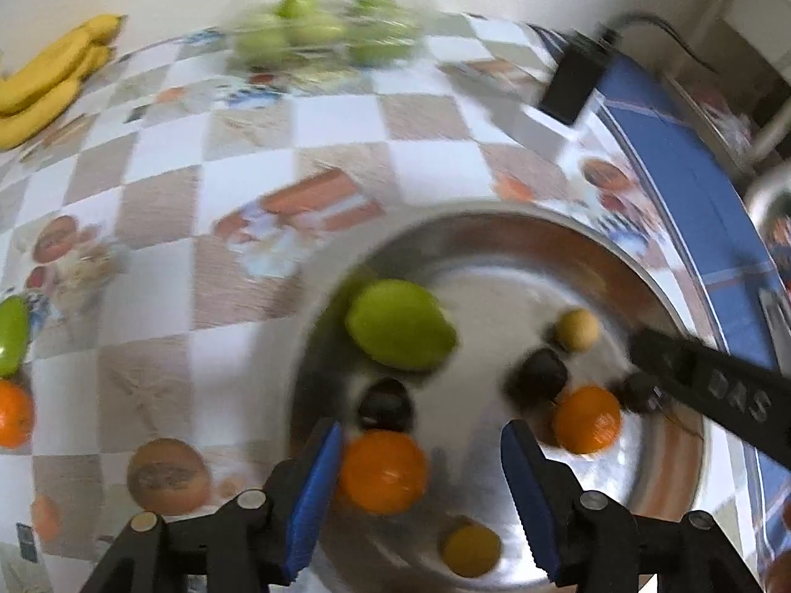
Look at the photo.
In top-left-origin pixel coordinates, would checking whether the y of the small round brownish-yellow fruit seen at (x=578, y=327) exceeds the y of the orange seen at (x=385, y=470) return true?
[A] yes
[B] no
[B] no
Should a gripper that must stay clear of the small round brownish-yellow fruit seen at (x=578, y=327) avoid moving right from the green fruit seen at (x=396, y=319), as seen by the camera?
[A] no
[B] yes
[B] yes
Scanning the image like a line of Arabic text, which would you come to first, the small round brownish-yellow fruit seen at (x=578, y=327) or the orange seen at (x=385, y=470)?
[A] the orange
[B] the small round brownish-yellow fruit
[B] the small round brownish-yellow fruit
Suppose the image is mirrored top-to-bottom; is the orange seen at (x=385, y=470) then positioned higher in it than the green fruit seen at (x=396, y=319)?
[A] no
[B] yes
[B] yes
